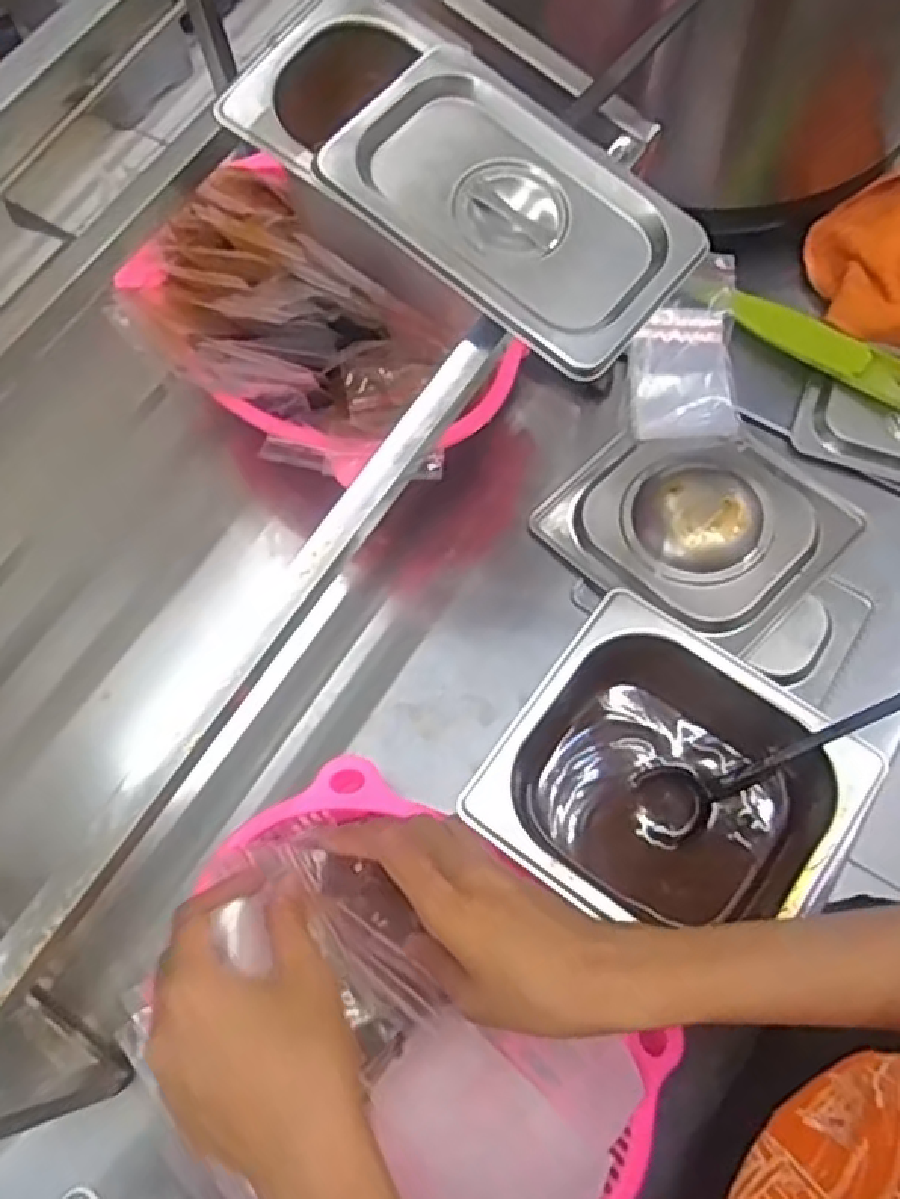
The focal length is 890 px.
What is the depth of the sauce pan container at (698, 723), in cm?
50.6
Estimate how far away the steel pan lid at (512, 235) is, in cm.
42.7
